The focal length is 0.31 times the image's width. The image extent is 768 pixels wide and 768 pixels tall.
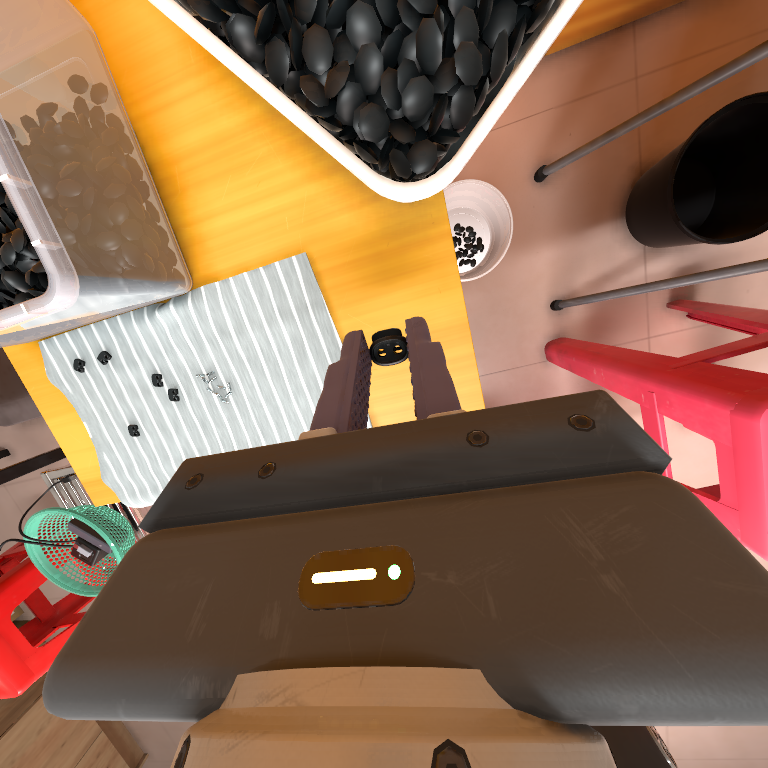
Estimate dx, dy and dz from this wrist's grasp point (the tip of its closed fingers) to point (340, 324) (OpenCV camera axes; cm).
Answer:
(-5.2, -4.4, 16.1)

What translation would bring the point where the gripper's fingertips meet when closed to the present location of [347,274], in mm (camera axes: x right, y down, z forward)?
(-42, -96, 147)

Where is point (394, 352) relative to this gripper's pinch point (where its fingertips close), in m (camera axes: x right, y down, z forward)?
(0.004, 0.007, -0.001)

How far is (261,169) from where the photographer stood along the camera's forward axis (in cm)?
28.0

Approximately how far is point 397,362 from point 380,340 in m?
0.015

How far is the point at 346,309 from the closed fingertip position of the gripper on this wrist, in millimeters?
173

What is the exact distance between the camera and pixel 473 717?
2.9 centimetres

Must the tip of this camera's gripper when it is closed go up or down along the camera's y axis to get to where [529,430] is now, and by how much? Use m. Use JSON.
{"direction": "down", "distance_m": 0.034}

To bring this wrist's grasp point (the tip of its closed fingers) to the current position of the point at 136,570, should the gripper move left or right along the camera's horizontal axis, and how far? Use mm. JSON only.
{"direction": "left", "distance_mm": 51}

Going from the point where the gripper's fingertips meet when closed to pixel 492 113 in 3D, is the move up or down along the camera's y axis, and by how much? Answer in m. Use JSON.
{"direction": "up", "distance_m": 0.126}

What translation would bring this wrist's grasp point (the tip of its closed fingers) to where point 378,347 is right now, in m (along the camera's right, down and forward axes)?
(-0.005, 0.004, -0.001)

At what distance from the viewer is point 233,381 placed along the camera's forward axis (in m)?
0.341

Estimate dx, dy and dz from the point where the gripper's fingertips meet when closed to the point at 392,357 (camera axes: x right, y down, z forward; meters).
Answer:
(0.003, 0.010, -0.001)

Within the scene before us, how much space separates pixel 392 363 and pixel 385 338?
14 millimetres

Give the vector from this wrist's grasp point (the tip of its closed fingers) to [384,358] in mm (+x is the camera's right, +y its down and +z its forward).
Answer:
(-2, 10, 0)

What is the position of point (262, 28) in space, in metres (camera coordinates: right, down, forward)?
(-0.072, -0.212, 0.162)

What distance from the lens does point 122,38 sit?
0.866 ft

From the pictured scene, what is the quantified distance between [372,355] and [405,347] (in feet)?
0.061

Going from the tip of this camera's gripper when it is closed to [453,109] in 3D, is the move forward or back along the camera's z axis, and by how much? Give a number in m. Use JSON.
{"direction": "forward", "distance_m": 0.026}

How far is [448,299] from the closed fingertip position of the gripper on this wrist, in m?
0.172
